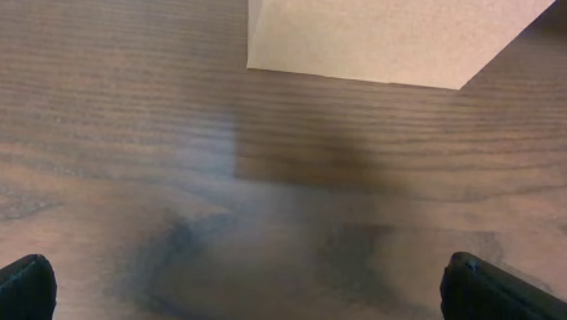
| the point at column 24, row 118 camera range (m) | 0.18 |
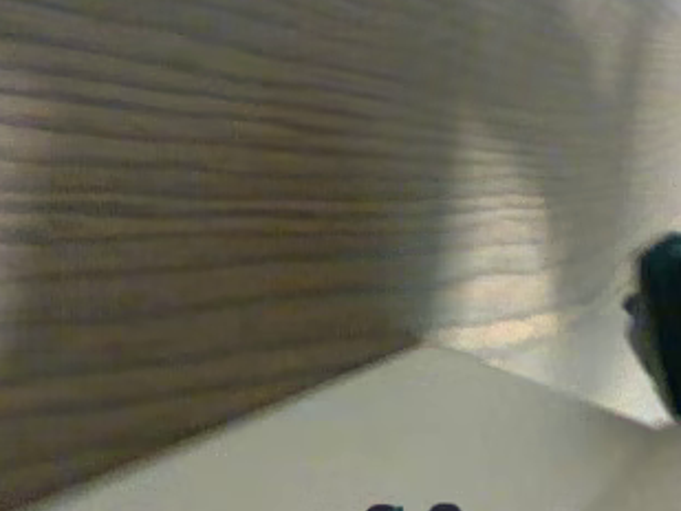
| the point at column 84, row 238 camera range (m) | 0.17 |
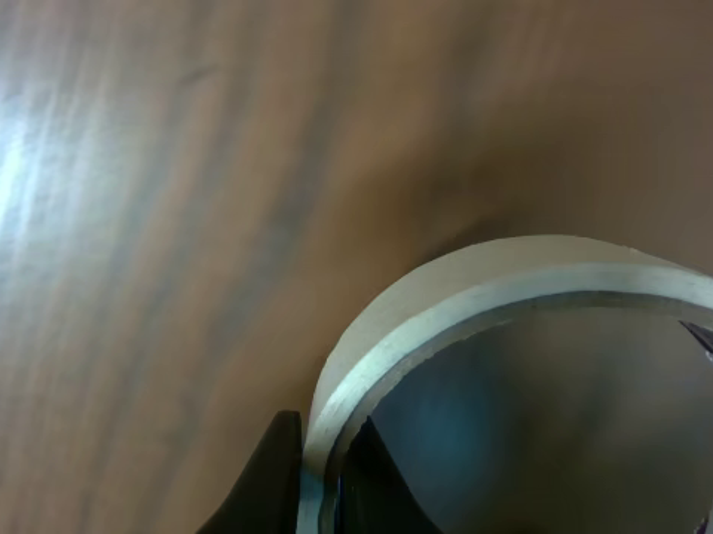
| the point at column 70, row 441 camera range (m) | 0.13 |
